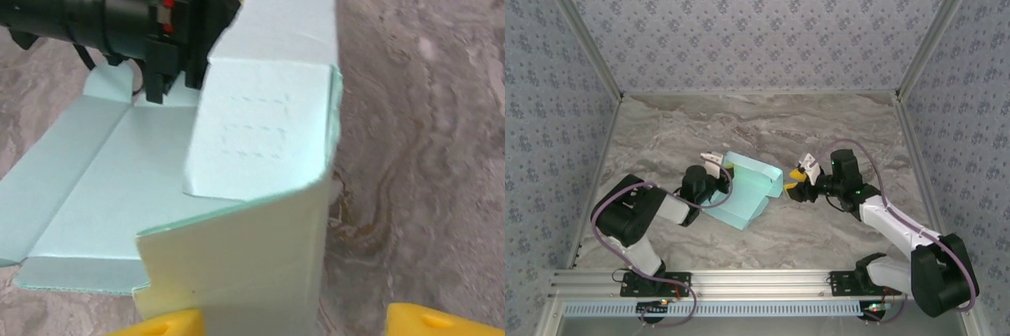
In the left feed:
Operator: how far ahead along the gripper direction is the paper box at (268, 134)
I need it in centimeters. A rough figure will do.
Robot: Approximately 3 centimeters.
